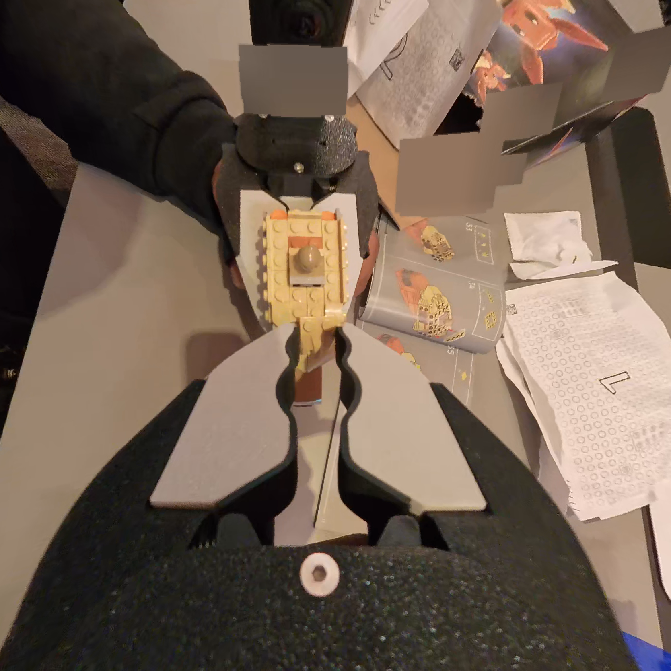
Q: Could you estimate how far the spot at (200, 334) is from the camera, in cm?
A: 27.3
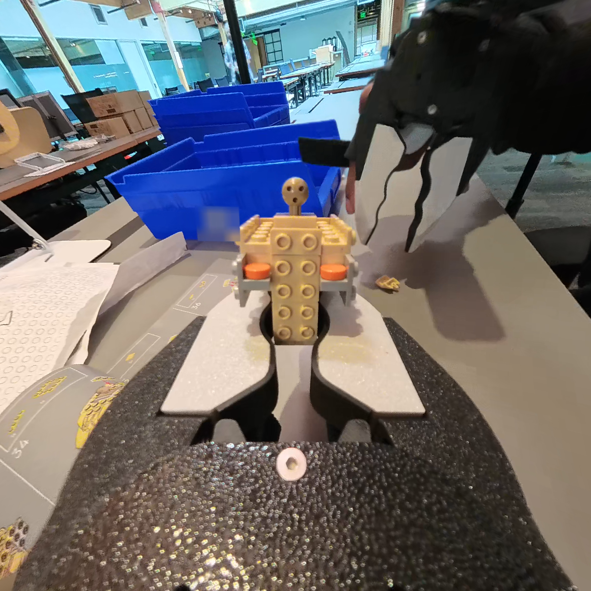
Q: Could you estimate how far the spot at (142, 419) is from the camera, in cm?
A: 6.0
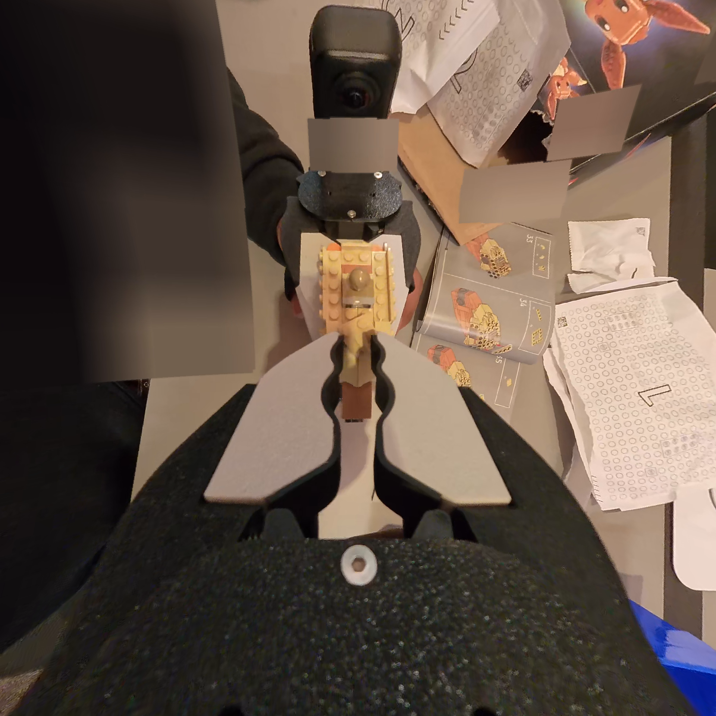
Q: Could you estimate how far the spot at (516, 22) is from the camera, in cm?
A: 23.3
